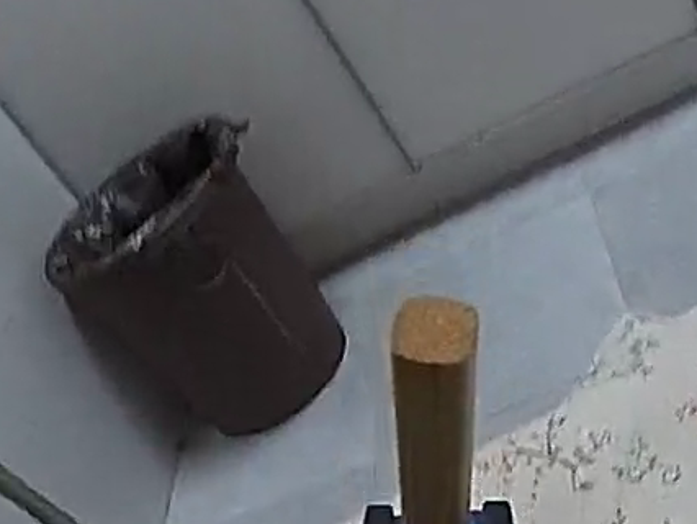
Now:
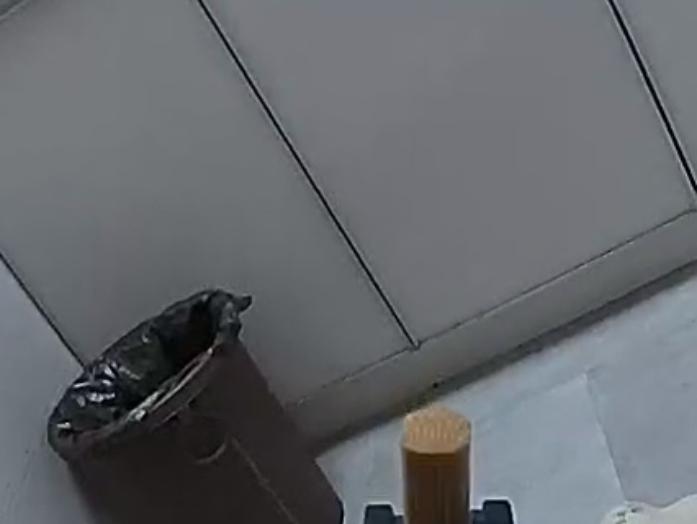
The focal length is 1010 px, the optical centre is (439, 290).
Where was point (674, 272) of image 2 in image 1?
[679, 96]
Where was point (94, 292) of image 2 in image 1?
[87, 122]
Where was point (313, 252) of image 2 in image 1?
[310, 77]
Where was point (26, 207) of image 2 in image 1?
[18, 42]
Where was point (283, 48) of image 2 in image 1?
out of view
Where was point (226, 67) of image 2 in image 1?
out of view
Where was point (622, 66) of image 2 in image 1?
out of view
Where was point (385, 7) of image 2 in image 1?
out of view
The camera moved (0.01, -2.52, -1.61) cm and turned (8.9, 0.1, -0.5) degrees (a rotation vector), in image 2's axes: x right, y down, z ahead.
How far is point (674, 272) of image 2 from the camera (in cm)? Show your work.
In image 1: (679, 96)
Lens distortion: too large to triangulate
Estimated depth ≈ 127.7 cm
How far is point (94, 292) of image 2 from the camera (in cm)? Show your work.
In image 1: (87, 122)
Lens distortion: too large to triangulate
Estimated depth ≈ 123.6 cm
